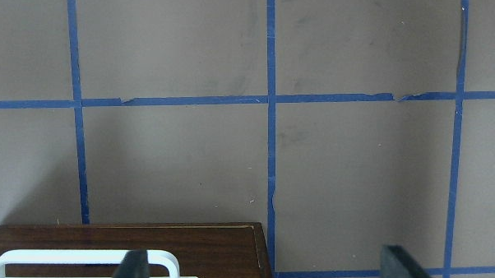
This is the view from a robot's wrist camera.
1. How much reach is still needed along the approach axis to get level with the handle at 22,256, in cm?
Around 17.8 cm to go.
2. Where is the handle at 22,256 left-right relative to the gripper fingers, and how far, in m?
From here, 0.205 m to the left.
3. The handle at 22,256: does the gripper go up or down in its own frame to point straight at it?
Go down.
